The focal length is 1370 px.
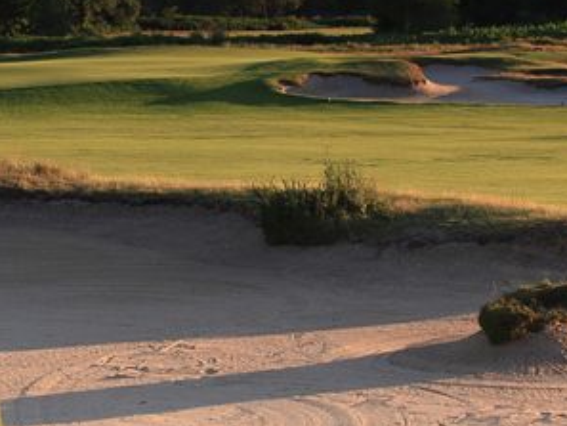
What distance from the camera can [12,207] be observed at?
19836 mm

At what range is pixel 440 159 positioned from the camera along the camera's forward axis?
2659 centimetres

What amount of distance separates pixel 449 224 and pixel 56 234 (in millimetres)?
5462

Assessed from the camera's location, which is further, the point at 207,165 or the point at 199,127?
the point at 199,127

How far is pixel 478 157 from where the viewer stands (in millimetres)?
27186

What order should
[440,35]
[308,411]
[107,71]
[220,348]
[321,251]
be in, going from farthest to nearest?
[440,35]
[107,71]
[321,251]
[220,348]
[308,411]

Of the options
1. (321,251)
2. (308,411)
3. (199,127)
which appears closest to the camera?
(308,411)

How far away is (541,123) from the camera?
36183mm

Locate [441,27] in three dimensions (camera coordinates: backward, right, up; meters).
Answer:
(-79.76, 9.10, 10.68)

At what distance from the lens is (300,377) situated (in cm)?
1297

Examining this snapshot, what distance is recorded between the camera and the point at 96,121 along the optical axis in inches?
1409

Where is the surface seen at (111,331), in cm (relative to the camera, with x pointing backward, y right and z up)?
(-1490, -187, -129)

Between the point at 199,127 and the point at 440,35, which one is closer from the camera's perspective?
the point at 199,127

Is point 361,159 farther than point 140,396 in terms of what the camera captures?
Yes

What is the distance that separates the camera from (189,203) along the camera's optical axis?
1932 centimetres

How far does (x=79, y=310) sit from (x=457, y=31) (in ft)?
173

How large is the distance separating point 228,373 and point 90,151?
14.6 meters

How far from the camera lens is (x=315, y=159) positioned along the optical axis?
25.9m

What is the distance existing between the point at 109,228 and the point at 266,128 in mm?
15088

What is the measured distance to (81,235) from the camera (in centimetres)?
1890

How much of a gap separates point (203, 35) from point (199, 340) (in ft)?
178

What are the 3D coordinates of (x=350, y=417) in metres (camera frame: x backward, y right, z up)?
(-11.73, 0.55, -1.71)

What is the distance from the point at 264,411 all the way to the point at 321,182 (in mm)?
8601
